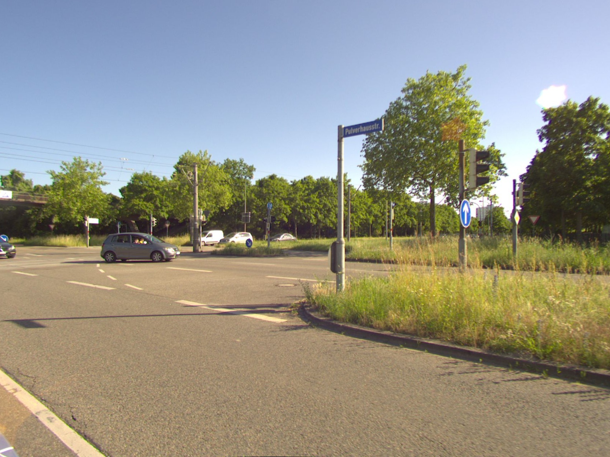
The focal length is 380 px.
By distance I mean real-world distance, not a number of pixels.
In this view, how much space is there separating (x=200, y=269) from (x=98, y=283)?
5179 millimetres

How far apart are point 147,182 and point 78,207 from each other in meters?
16.3

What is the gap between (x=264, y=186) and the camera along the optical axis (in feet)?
208

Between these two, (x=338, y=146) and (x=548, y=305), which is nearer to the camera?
(x=548, y=305)

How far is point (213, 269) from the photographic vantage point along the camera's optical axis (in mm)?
16286

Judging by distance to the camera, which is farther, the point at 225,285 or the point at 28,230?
the point at 28,230

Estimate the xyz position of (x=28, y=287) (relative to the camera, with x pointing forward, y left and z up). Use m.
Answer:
(10.59, 8.12, -1.68)

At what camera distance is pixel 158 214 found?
203 feet

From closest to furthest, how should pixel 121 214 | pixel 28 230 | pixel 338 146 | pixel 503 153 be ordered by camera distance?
1. pixel 338 146
2. pixel 503 153
3. pixel 121 214
4. pixel 28 230

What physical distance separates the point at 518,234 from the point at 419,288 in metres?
22.0

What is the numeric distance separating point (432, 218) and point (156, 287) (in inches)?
937

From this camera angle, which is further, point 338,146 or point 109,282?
point 109,282

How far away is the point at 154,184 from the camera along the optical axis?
197 feet

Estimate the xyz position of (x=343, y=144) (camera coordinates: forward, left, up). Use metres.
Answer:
(7.26, -0.72, 1.55)

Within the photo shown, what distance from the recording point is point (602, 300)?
5796mm

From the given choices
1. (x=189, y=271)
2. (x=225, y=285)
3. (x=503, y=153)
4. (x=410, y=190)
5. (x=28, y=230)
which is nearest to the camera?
(x=225, y=285)

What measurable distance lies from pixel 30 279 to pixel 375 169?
964 inches

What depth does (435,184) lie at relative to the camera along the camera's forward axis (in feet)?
90.9

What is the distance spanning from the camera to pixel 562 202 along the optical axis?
31.5 meters

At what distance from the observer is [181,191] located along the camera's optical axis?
145ft

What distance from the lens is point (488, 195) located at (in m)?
26.6

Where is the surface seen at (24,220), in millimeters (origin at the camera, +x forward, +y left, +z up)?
(67687, 52748, 1400)

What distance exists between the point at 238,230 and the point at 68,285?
63809mm
